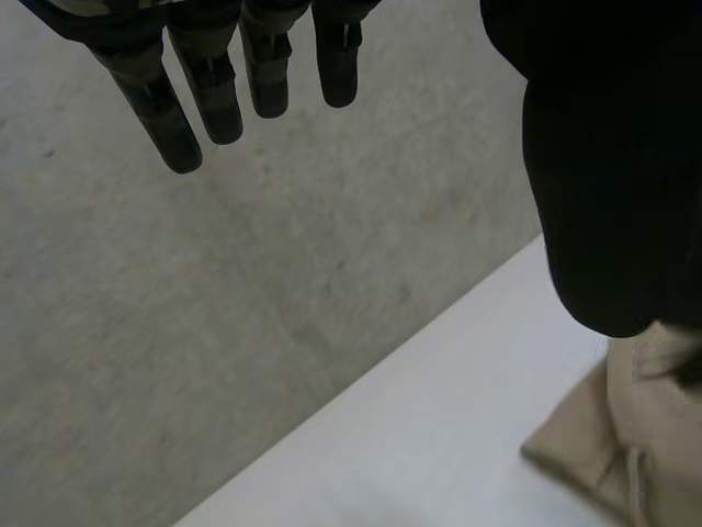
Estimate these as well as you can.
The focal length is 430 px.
- distance from camera to the surface at 504,343 (m): 0.528
- distance from camera to the surface at 153,206 (m): 0.584
- distance from camera to the surface at 230,441 (m): 0.598
- distance from camera to the surface at 580,446 (m): 0.314
- distance from camera to the surface at 247,170 (m): 0.642
- distance from camera to the surface at 476,284 (m): 0.796
- depth reading for the surface at 578,490 (m): 0.286
